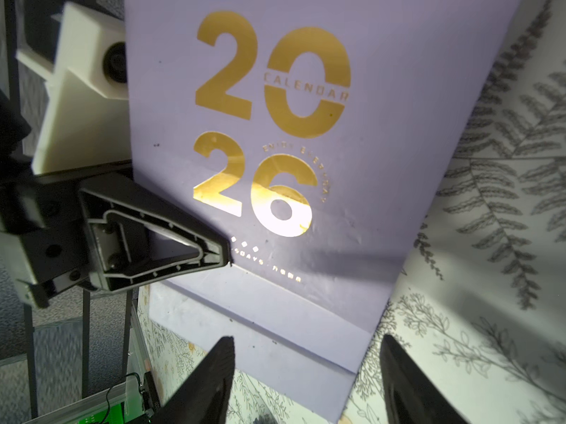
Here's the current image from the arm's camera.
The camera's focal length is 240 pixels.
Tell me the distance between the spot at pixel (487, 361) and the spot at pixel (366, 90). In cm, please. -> 10.9 cm
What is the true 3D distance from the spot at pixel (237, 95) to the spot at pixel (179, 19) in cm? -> 3.4 cm
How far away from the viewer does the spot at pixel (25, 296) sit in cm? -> 12.9 cm
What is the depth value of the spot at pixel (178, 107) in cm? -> 10.9 cm
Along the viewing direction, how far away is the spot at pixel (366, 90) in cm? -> 7.9 cm
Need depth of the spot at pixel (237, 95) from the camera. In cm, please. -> 9.8 cm
